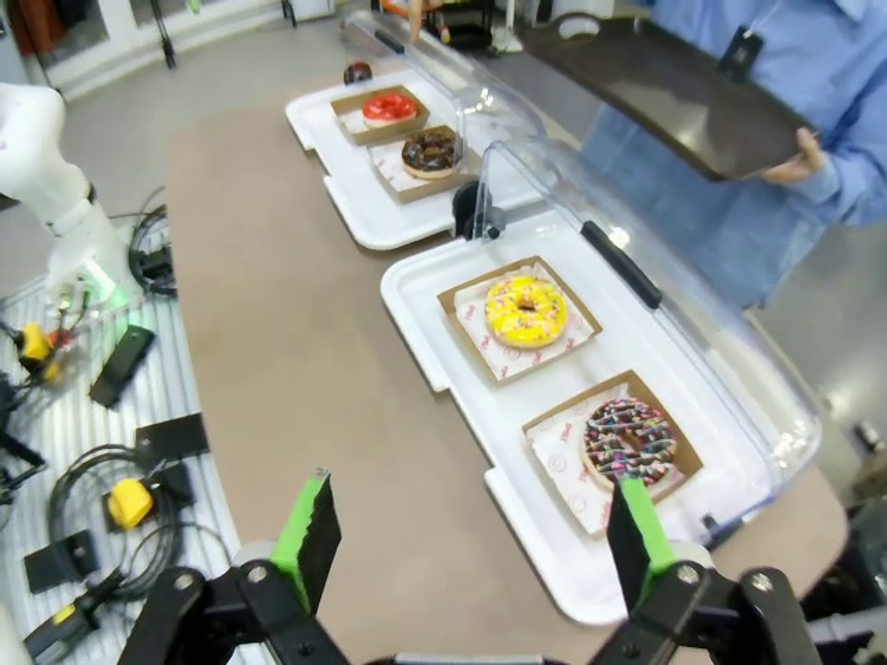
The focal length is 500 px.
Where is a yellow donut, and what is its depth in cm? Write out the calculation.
Location: (524, 305)
Endpoints: (485, 311), (567, 311)
Apparent size = 567 − 485 = 82 px
Actual size ≈ 9.1 cm
Distance from the camera = focal length × actual size / apparent size = 500 × 9.1 / 82 = 55.5 cm
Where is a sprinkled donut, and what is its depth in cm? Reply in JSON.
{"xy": [629, 439], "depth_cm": 45.1}
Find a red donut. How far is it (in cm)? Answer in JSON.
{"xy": [385, 110], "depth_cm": 78.6}
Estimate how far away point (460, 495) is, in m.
0.467
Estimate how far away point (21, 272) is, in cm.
177.9
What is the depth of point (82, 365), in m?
0.713
